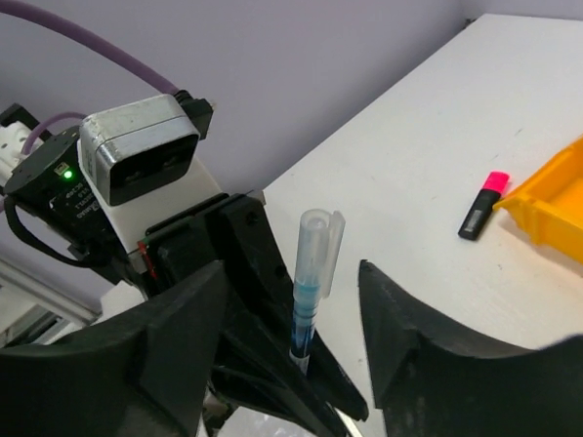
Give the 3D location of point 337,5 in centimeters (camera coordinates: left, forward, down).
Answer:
(-8.4, 69.8, -39.1)

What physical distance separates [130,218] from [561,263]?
428 millimetres

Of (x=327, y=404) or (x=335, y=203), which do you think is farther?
(x=335, y=203)

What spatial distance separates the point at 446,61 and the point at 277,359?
744 millimetres

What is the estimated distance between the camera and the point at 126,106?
0.157 metres

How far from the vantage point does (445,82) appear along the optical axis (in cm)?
69.9

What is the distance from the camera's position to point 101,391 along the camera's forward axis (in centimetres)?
6.1

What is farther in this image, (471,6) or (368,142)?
(471,6)

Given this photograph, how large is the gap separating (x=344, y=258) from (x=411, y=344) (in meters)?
0.478

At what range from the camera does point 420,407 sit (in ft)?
0.215

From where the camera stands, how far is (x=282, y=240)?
2.073ft

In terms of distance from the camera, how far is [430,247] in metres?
0.490

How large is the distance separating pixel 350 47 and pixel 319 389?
0.712 meters

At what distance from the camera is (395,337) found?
0.083 meters

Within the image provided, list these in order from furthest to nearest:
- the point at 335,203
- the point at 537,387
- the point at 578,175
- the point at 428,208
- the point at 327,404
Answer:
1. the point at 335,203
2. the point at 428,208
3. the point at 578,175
4. the point at 327,404
5. the point at 537,387

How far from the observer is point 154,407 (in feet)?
0.268

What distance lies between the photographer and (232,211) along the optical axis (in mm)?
191

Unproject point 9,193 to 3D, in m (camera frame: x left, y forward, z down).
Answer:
(0.153, 0.211, -0.013)

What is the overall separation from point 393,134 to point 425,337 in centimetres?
64.3

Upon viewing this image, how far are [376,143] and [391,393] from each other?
63.1 centimetres

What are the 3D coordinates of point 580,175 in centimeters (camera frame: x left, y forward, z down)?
(-34.6, 44.2, -5.2)

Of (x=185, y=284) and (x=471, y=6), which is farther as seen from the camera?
(x=471, y=6)

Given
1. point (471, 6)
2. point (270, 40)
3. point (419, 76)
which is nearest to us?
point (270, 40)
